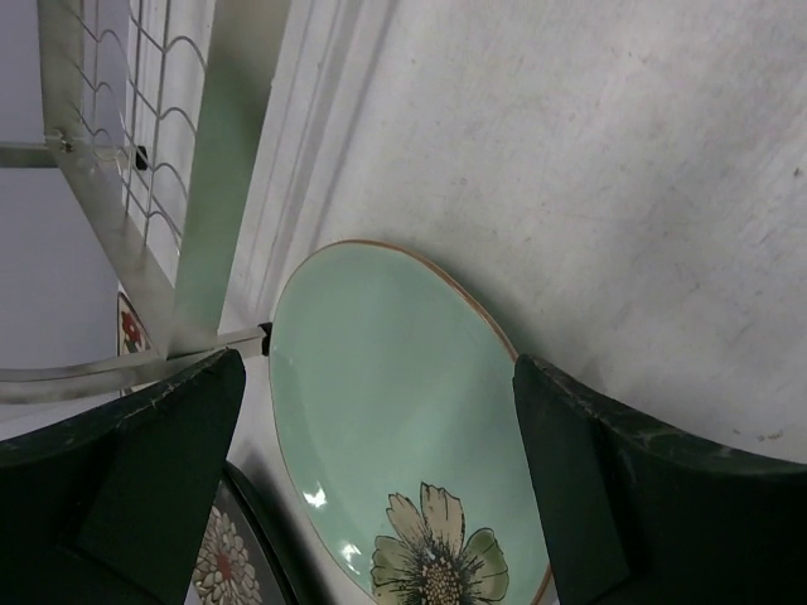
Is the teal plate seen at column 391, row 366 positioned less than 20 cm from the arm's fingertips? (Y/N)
Y
